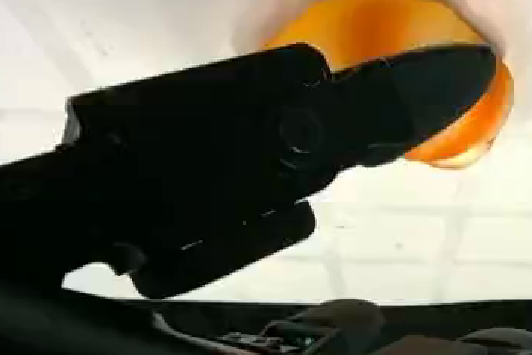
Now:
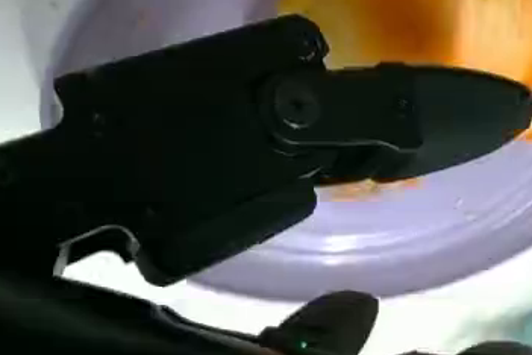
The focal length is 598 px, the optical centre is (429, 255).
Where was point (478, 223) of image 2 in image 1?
out of view
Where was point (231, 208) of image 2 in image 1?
on the gripper
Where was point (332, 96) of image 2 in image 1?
on the gripper
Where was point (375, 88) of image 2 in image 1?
on the gripper
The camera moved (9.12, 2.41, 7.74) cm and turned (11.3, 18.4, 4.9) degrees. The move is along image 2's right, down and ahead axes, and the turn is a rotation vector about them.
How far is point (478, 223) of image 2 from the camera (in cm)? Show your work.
Same point in image 1: out of view, so can't triangulate
Estimated depth ~ 27.7 cm
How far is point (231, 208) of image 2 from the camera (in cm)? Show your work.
Same point in image 1: it moves with the camera, so can't triangulate
Estimated depth ~ 7.8 cm
